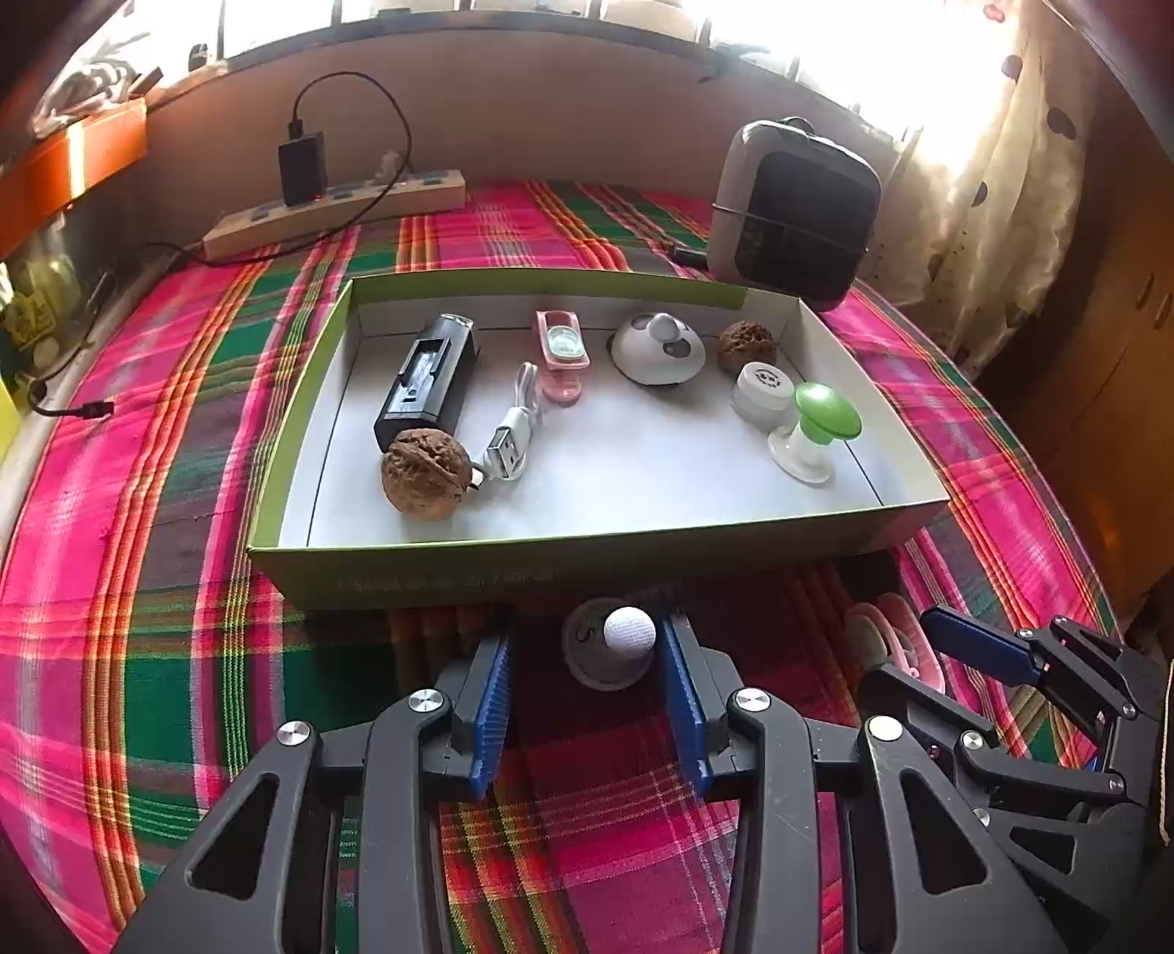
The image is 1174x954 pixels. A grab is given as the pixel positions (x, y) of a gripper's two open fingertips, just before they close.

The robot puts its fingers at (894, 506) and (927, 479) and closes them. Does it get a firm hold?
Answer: No

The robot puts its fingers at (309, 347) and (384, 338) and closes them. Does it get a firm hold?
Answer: No

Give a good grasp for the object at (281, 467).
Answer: [[665, 520], [681, 641]]

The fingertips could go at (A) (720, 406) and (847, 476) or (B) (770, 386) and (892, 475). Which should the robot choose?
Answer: A

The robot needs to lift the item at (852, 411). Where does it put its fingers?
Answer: [[734, 372], [839, 487]]

